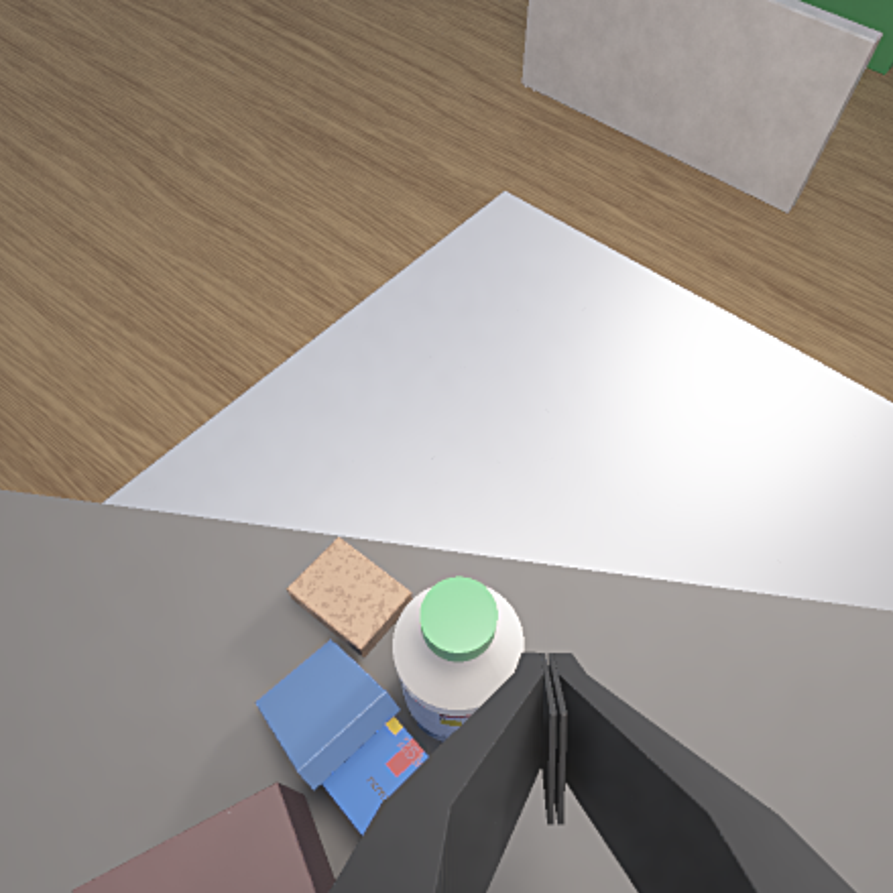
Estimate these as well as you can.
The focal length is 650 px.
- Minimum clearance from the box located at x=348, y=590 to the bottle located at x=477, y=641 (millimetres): 22 mm
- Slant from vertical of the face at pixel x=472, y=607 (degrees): 90 deg
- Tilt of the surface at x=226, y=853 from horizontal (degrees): 0 deg
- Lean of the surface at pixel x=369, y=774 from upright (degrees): 90 deg
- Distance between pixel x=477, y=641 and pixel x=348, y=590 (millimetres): 137 mm
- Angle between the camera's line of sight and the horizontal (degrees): 56 deg
